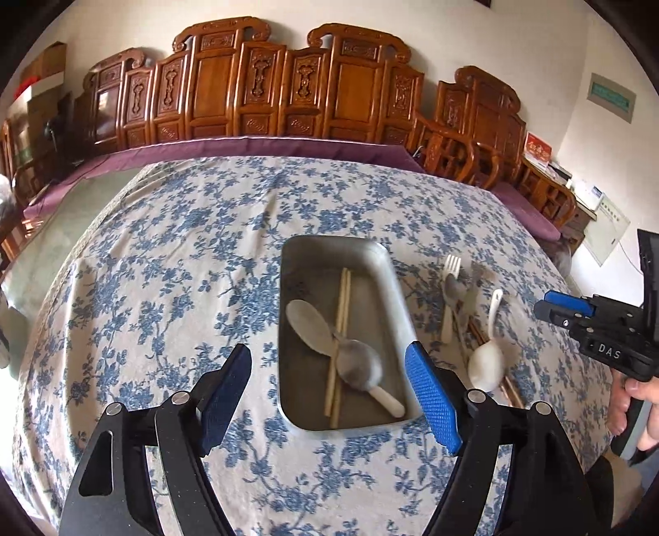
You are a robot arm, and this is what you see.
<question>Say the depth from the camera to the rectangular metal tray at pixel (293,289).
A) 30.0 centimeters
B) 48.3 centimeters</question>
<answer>A</answer>
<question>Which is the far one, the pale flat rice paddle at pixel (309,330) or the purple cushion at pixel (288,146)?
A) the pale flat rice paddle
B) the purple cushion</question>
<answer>B</answer>
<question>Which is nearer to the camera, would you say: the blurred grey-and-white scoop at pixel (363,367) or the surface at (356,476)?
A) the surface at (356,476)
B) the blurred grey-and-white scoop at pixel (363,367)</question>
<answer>A</answer>
